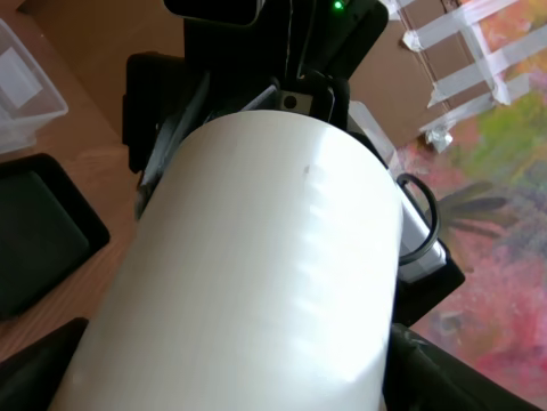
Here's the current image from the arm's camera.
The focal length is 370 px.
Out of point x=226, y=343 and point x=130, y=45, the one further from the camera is point x=130, y=45.
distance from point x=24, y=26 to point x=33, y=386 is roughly 41.1 in
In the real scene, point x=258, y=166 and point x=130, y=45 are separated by 38.5 in, point to point.
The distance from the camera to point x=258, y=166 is 3.4 in.
